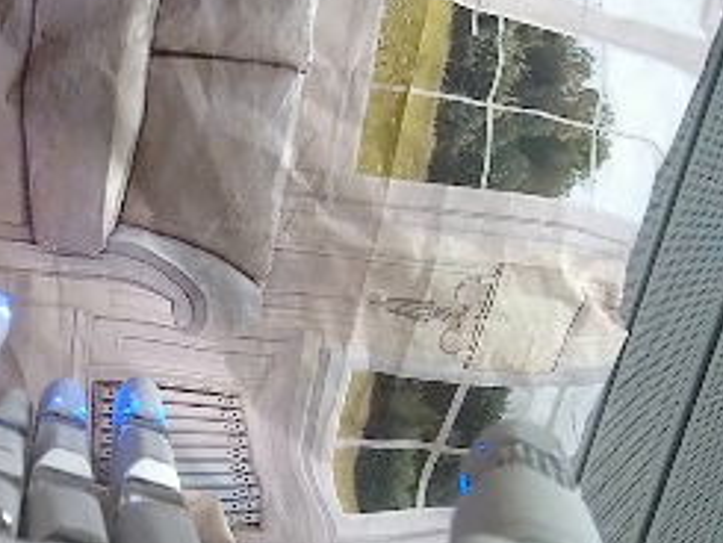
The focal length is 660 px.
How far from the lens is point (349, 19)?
26.72 inches

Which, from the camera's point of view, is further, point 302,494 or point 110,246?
point 302,494

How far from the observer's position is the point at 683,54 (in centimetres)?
89.8

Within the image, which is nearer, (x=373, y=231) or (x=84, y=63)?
(x=84, y=63)

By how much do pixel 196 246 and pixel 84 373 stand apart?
17.8 cm

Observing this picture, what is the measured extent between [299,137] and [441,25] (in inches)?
6.07

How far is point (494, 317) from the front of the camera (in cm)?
76.7

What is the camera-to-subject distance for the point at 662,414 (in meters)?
1.664

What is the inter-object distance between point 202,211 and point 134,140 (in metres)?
0.093

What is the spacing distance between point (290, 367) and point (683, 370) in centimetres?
118.4

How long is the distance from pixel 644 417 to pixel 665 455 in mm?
88

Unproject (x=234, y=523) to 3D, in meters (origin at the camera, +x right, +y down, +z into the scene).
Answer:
(-0.123, 0.235, 0.645)

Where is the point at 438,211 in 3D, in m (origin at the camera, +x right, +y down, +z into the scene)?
(0.064, -0.050, 0.721)

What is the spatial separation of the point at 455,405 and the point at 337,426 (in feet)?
0.425

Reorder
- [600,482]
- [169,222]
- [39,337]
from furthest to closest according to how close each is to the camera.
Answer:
1. [600,482]
2. [169,222]
3. [39,337]

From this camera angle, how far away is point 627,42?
2.775 ft

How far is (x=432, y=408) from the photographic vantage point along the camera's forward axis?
0.792m

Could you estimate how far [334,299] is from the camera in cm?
72.4

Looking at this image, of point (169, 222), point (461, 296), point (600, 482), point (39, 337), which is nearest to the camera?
point (39, 337)

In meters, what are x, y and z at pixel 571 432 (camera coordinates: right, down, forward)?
(0.227, 0.179, 0.868)

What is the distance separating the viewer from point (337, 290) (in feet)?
2.363

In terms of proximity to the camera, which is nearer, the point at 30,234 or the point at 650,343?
the point at 30,234

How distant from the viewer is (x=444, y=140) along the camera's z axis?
0.718 meters
